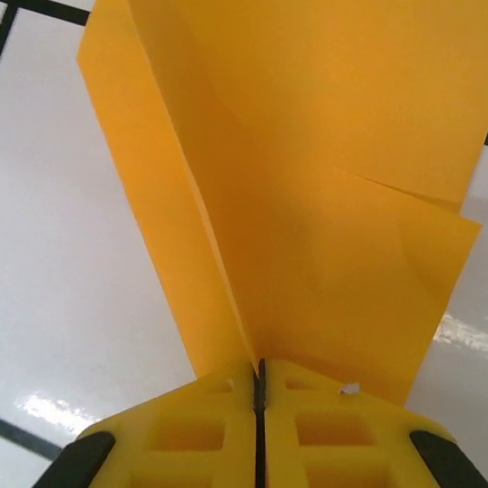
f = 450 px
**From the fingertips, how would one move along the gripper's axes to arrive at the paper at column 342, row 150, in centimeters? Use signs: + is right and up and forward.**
1.8, 4.3, 2.6

